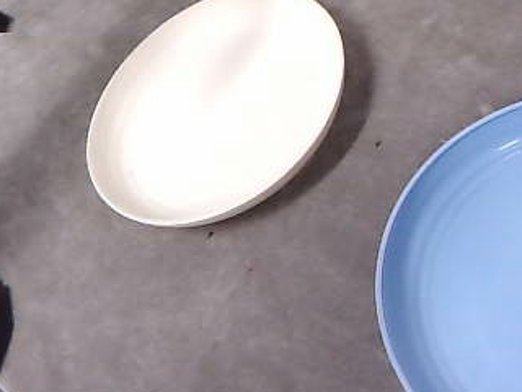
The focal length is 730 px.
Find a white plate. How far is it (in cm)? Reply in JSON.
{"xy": [219, 106], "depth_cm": 52.5}
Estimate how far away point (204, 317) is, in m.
0.433
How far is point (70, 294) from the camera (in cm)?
48.8
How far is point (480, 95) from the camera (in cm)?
43.7
